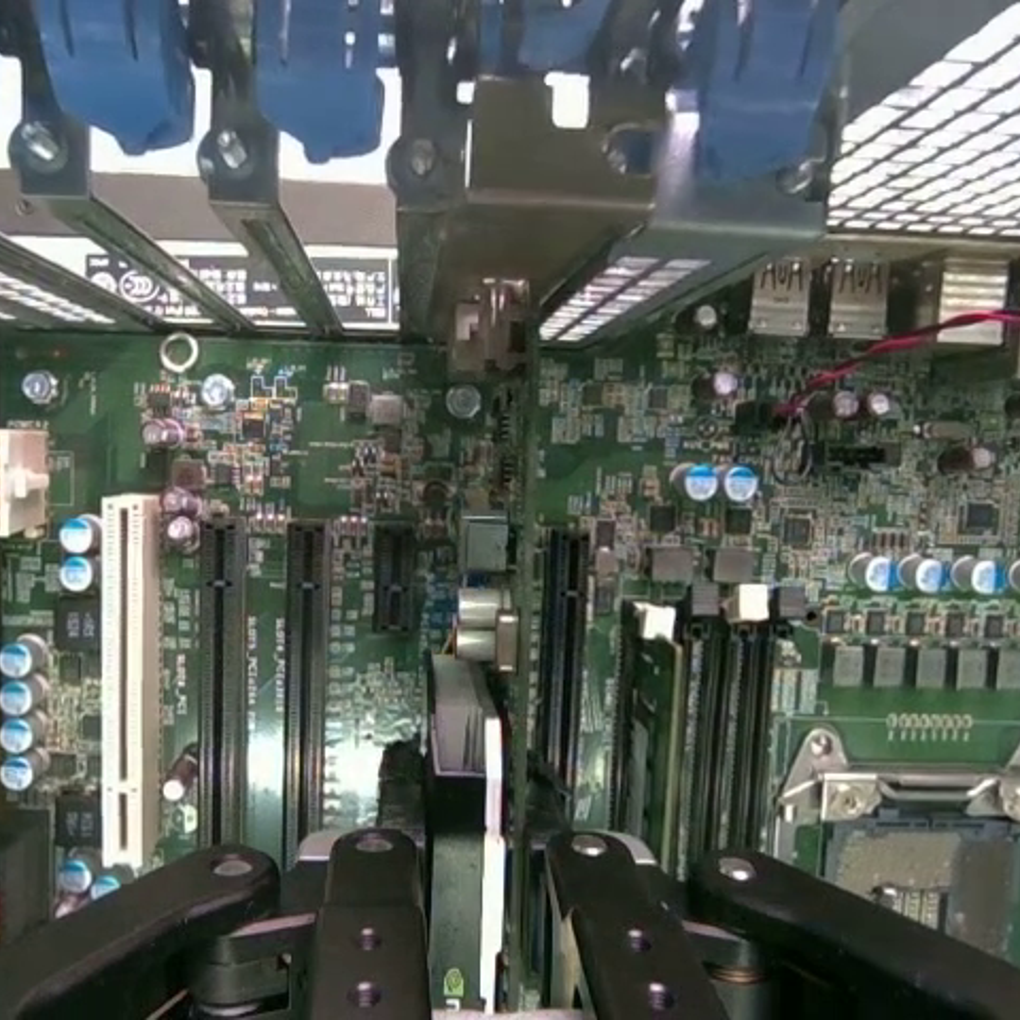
**Question:** How much is the distance from the motherboard near (x=341, y=423) to the white connector near (x=130, y=657)?
1: 13 centimetres
2: 7 centimetres
**Answer:** 2

**Question:** The length of the white connector is what?
1: 5 centimetres
2: 9 centimetres
**Answer:** 2

**Question:** how far away is the motherboard from the camera in this shot
1: 64 centimetres
2: 114 centimetres
3: 36 centimetres
4: 20 centimetres
**Answer:** 4

**Question:** In this picture, how far from the camera is the silver CPU socket?
1: 14 centimetres
2: 21 centimetres
**Answer:** 2

